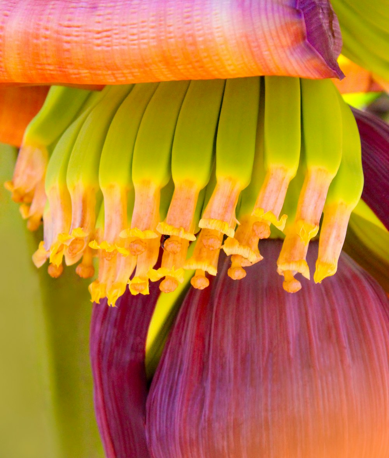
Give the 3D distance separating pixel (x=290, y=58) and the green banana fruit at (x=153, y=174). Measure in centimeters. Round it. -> 9 cm.
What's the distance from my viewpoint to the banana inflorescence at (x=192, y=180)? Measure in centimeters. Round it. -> 30 cm.
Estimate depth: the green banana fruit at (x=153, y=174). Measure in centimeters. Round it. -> 31 cm.
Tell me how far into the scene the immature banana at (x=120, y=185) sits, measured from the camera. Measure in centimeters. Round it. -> 31 cm.
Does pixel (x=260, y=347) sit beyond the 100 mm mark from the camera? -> Yes.
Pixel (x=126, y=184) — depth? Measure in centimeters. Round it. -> 31 cm.
